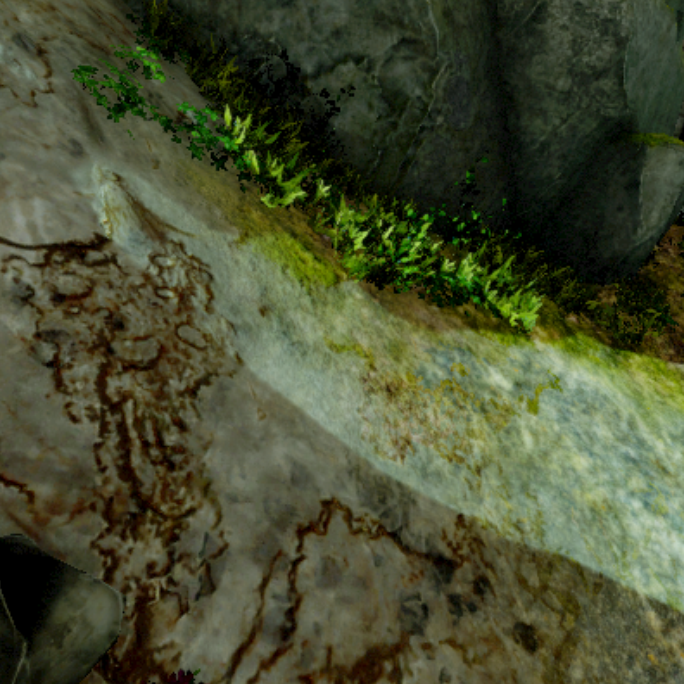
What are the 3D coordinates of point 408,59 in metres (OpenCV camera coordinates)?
(0.80, -3.41, 6.26)

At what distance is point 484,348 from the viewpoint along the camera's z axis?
571cm

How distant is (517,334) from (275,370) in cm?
320

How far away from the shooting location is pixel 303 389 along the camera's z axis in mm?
4238

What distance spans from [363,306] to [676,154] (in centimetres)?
543

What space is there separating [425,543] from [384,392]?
3.90 ft

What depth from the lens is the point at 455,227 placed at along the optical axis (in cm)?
661

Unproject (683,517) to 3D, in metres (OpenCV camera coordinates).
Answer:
(3.24, 1.66, 5.03)

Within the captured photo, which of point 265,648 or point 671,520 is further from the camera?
point 671,520

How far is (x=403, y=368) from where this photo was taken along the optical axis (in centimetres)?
493

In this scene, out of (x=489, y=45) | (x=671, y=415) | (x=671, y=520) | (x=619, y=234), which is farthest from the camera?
(x=619, y=234)

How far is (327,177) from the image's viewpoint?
6.14 m

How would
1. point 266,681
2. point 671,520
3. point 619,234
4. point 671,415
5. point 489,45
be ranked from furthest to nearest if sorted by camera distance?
point 619,234 → point 489,45 → point 671,415 → point 671,520 → point 266,681

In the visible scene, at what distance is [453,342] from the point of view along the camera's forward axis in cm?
551

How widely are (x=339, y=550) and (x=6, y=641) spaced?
5.75ft

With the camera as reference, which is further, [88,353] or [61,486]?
[88,353]

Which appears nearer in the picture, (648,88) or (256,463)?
(256,463)

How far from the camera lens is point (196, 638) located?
10.3 feet

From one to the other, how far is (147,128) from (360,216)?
214cm

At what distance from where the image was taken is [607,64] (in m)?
6.58

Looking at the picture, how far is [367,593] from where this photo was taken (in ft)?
11.9

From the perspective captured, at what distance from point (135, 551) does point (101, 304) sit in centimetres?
151

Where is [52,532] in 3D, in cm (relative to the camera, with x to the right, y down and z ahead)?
(-139, 91, 312)
